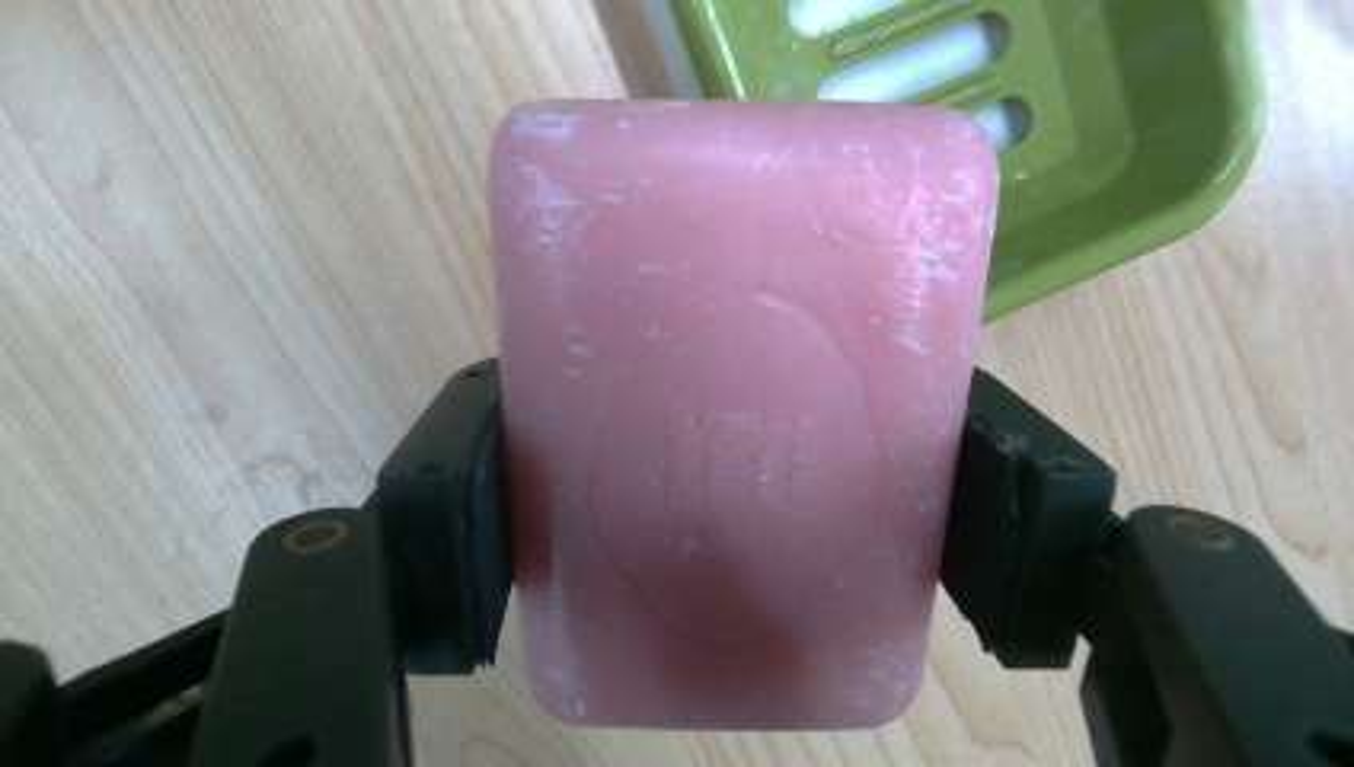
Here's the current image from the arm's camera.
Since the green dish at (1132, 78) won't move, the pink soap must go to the right in the image to meet it.
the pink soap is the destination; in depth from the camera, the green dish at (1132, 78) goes closer
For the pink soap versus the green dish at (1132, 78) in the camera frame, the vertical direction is down.
